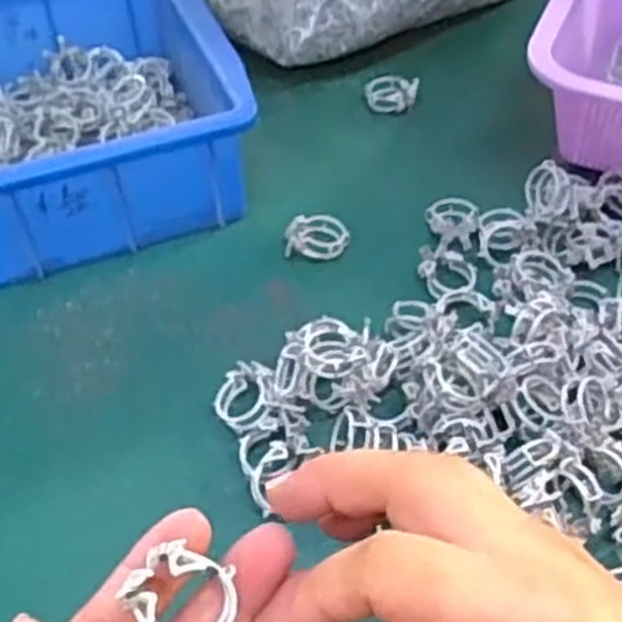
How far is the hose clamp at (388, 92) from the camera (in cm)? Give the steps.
Edge pixels: (363, 89), (419, 89)
Actual size ≈ 3.5 cm
Size in pixels = 419 - 363 = 56 px
Focal length ≈ 870 px
Depth = focal length × actual size / size in pixels = 870 × 3.5 / 56 = 54.4 cm
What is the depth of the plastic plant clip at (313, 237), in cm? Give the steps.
Edge pixels: (283, 237), (350, 237)
Actual size ≈ 3.5 cm
Size in pixels = 350 - 283 = 67 px
Depth = focal length × actual size / size in pixels = 870 × 3.5 / 67 = 45.4 cm
